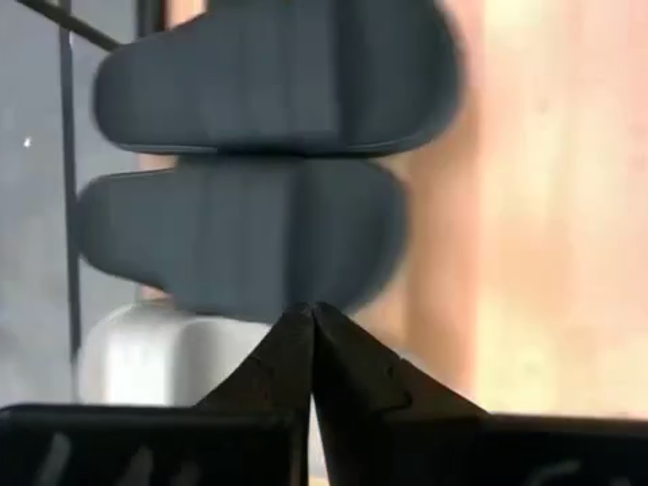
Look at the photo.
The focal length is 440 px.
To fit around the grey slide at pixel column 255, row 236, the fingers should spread 85 mm.
